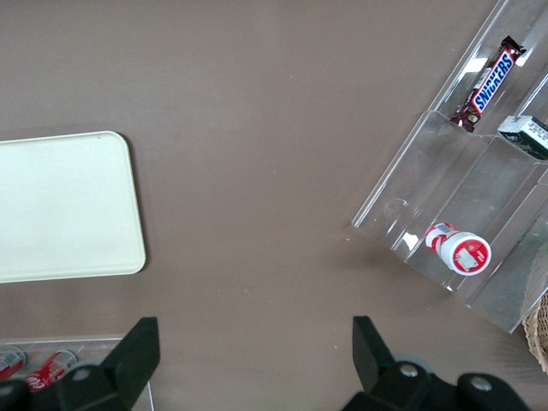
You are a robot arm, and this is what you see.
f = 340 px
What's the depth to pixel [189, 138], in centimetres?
58.8cm

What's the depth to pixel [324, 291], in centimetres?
62.2cm

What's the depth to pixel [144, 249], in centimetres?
62.5cm

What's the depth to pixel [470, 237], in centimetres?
39.2cm

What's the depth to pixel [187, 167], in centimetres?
59.7cm

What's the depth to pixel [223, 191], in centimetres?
60.1cm

